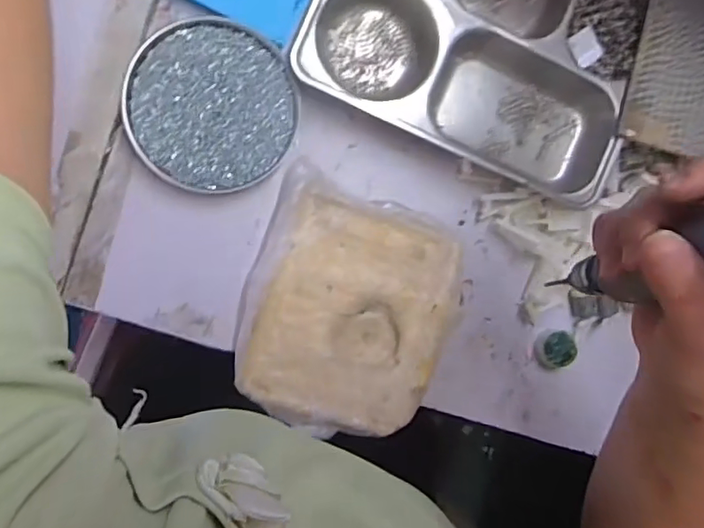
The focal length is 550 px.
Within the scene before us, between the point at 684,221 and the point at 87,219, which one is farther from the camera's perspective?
the point at 87,219

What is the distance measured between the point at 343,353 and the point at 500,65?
29.1cm

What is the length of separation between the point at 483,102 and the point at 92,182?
1.115ft

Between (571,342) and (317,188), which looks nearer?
(317,188)

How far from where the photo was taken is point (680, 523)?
0.336 meters

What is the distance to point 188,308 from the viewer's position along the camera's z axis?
1.508 feet

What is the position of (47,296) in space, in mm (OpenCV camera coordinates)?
(-98, 10, 173)

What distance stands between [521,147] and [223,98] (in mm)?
264

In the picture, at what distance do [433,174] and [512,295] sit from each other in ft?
0.433

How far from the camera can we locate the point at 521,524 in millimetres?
1179

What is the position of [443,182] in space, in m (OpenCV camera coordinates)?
(0.080, -0.072, 0.487)

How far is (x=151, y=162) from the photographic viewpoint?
0.430 meters

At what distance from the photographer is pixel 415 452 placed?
48.42 inches

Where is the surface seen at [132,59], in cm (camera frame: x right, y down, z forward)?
(-17.3, -16.1, 42.6)

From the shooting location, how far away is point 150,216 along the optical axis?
1.485 feet

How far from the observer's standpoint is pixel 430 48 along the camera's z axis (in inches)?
17.93

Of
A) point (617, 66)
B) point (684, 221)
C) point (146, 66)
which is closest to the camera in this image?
point (684, 221)

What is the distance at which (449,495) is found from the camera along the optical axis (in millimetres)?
1238

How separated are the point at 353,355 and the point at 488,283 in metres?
0.140

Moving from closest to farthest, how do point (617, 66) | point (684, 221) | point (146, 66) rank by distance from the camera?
point (684, 221), point (146, 66), point (617, 66)

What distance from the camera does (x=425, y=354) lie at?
17.97 inches

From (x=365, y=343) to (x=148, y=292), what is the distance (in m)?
0.188
